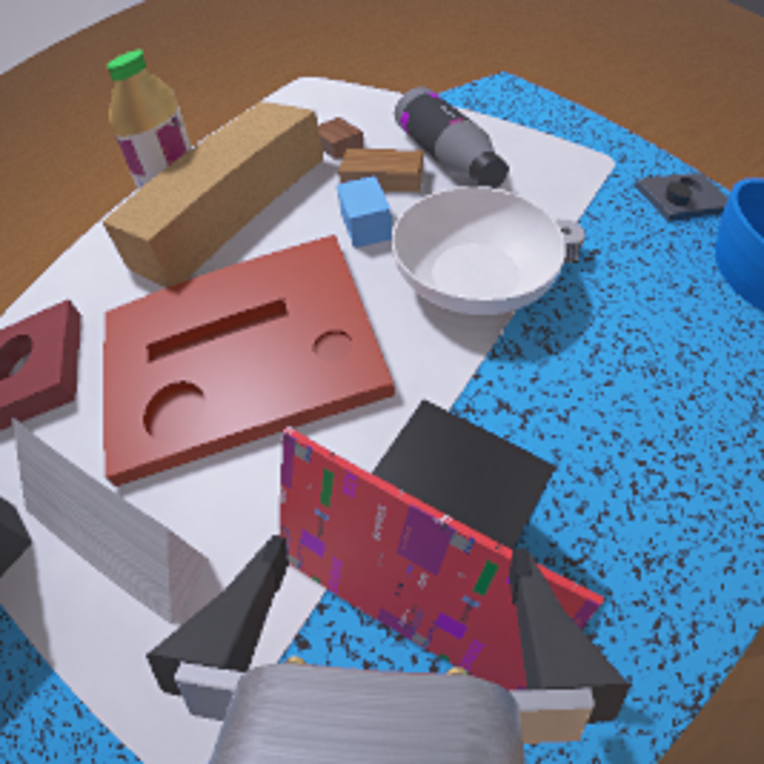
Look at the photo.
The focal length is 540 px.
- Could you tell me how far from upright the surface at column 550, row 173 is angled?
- 90 degrees
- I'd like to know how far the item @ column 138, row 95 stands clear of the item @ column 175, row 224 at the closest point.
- 0.9 centimetres
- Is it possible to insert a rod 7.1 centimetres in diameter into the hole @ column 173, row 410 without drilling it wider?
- No
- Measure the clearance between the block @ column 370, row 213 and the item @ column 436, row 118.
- 6.2 centimetres
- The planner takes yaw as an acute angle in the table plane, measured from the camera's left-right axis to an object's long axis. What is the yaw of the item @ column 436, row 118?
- 64 degrees
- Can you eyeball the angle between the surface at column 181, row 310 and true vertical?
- 90 degrees
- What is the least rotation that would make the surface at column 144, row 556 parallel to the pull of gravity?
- 38 degrees
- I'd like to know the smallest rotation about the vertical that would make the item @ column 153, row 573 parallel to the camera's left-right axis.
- 28 degrees
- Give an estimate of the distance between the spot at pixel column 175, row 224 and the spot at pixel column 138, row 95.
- 12.3 centimetres
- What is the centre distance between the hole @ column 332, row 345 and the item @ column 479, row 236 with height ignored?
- 11.5 centimetres
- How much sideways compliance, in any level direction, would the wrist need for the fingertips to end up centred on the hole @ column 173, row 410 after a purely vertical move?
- 18.1 centimetres
